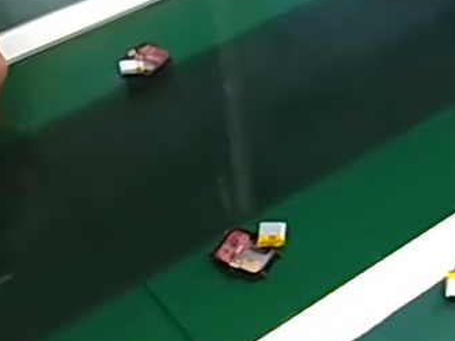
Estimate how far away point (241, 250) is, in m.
0.58
